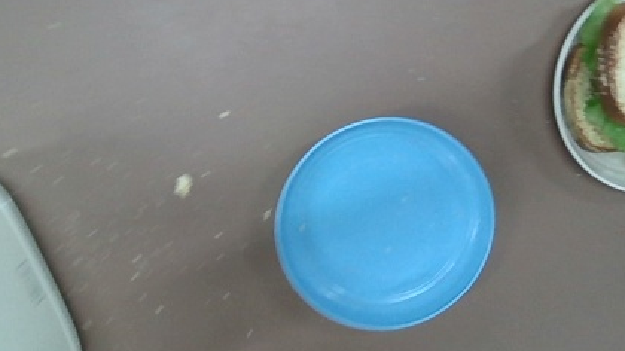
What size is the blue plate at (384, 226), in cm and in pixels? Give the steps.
True size ≈ 20.0 cm
Edges: (276, 223), (493, 223)
Size in pixels = 493 - 276 = 217 px
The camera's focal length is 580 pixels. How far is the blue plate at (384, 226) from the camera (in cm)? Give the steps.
Depth = focal length · true size / size in pixels = 580 · 20.0 / 217 = 53.5 cm
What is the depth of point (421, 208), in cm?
53.6
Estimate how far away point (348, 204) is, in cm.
53.2
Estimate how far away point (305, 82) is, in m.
0.52
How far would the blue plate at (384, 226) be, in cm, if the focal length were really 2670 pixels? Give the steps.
Depth = focal length · true size / size in pixels = 2670 · 20.0 / 217 = 246.1 cm
